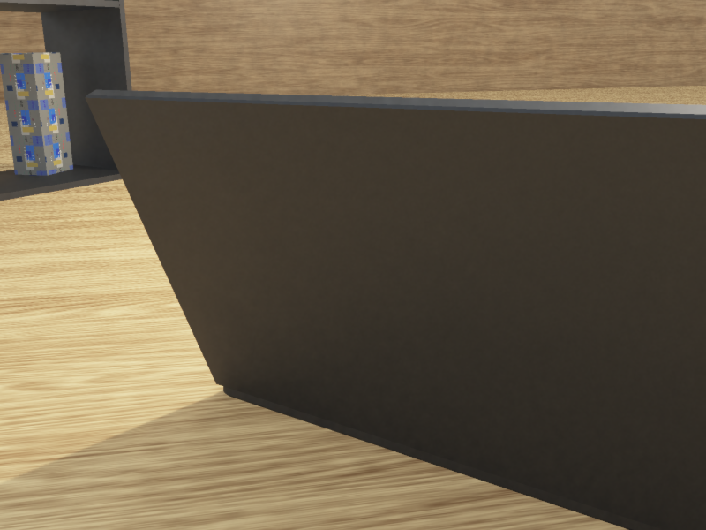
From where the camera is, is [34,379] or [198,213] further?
[34,379]

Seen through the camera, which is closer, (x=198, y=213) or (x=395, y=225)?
(x=395, y=225)

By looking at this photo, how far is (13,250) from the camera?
0.85 meters

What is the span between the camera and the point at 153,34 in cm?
353.5

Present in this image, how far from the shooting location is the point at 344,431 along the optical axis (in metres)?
0.43

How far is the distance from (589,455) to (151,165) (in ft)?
0.81

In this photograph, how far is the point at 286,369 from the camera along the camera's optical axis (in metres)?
0.42

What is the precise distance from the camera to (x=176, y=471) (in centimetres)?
39.5

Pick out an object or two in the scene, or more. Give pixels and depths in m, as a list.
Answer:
- laptop [446, 278]: 0.310 m

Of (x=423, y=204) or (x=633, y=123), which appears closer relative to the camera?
(x=633, y=123)

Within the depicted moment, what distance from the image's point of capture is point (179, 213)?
0.39 metres

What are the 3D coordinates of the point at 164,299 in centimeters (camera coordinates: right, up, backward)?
(-16.6, -3.1, -67.1)

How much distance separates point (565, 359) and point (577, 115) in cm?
10.7

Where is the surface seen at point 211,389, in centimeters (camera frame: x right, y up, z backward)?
(-9.1, -8.0, -49.0)

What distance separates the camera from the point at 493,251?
0.29 metres

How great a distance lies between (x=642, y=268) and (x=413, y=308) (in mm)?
106

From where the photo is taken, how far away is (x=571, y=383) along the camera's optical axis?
0.31 meters

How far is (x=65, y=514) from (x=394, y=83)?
3.61 m
